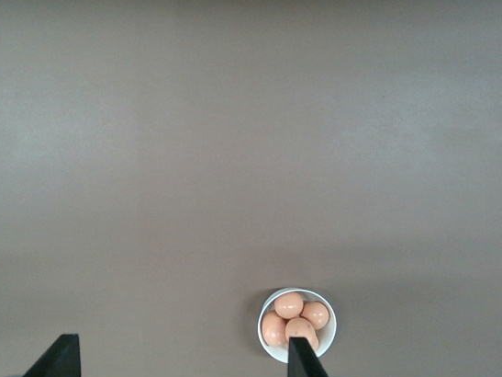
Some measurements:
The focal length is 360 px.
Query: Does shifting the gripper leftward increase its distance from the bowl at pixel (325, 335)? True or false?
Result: True.
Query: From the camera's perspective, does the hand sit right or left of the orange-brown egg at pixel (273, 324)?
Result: Left.
